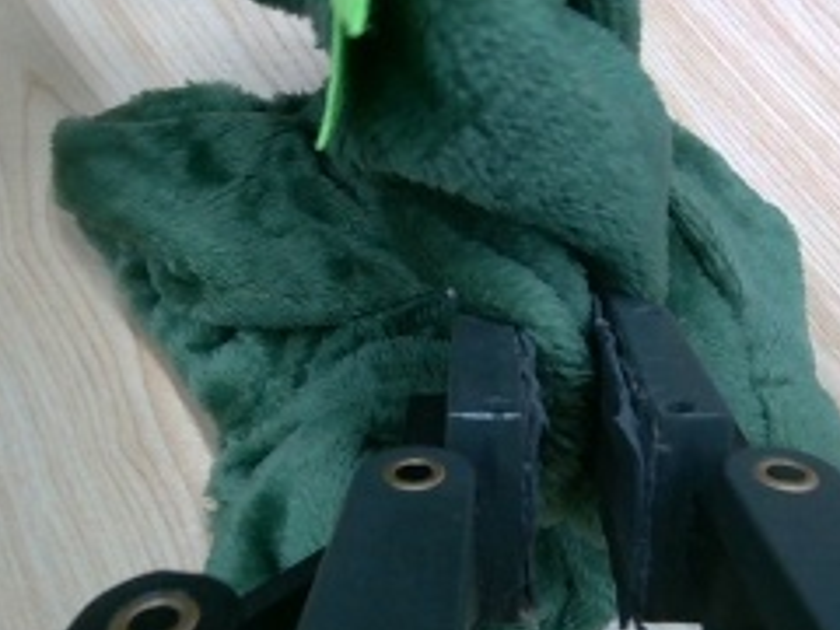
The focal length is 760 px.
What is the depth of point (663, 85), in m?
0.232
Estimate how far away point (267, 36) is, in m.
0.224
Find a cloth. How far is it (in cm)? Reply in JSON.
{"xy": [505, 190], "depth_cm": 9.0}
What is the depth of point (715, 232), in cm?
14.1
